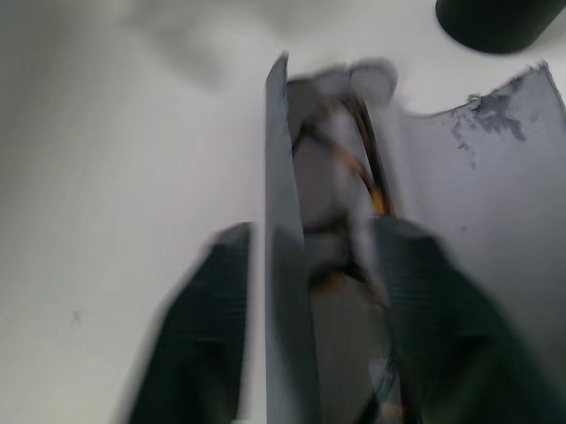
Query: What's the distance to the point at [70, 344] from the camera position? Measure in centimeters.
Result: 12.7
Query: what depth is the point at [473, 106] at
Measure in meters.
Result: 0.168
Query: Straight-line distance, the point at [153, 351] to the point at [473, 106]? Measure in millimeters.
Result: 175
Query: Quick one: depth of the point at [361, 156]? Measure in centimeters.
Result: 15.6
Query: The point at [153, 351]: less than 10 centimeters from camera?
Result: Yes
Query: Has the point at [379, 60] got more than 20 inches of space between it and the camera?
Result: No
